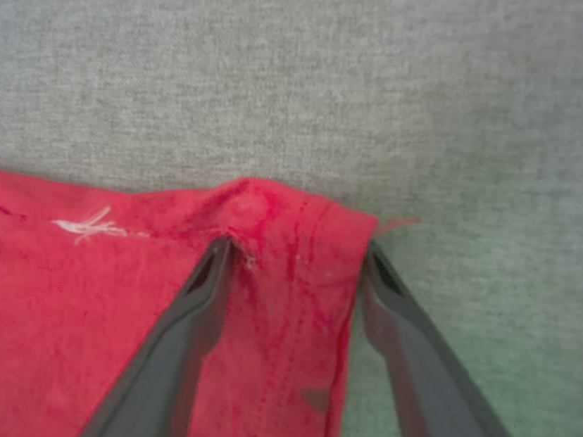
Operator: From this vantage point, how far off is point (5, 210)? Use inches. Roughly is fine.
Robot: 4 inches
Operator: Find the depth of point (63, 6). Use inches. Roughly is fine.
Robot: 4 inches
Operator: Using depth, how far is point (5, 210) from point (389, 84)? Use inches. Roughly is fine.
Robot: 5 inches
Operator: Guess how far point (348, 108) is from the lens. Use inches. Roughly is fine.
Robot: 4 inches
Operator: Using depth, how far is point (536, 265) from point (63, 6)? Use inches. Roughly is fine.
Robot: 6 inches
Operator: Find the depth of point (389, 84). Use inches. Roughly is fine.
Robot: 3 inches
